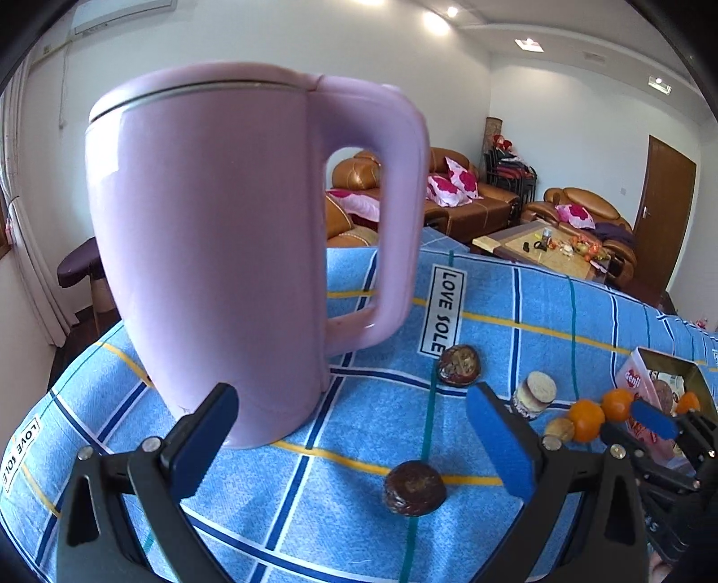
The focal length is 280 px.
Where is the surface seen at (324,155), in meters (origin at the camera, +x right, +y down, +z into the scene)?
(-0.012, -0.069, 0.112)

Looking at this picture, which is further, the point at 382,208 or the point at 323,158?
the point at 382,208

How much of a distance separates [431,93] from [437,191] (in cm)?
150.5

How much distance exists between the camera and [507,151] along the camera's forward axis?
2.926m

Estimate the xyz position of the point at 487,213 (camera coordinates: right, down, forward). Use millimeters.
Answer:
(1284, -882, 2256)

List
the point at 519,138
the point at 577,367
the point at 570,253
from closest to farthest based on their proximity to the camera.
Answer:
the point at 577,367
the point at 570,253
the point at 519,138

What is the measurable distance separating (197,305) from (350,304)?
17.3 centimetres

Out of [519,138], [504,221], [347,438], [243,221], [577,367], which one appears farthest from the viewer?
[519,138]

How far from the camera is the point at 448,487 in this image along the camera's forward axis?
0.466 feet

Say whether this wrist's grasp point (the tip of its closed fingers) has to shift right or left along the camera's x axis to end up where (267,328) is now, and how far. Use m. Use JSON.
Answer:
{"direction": "left", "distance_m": 0.040}

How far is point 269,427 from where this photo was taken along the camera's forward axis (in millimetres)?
160

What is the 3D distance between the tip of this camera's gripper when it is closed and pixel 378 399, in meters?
0.082

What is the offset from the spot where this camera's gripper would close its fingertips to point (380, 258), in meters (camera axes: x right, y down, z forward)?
(0.017, -0.062, 0.024)

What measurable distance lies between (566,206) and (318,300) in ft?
11.809

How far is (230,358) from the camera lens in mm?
120

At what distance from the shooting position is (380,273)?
0.527 feet

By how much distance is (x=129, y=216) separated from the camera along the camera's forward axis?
0.239 feet

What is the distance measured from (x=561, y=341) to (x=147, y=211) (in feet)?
1.093

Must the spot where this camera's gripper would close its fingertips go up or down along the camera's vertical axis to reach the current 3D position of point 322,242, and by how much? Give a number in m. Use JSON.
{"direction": "up", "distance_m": 0.068}

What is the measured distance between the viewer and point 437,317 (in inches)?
9.70

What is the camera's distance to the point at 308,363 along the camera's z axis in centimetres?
16.8

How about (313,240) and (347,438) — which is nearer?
(313,240)

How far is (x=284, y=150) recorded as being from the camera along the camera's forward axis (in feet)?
0.304

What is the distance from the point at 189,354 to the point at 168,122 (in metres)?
0.099

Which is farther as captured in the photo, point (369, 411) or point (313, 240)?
point (369, 411)

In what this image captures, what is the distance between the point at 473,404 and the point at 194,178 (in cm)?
13.7

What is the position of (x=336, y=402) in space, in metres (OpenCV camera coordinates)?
(-0.011, 0.073, 0.202)
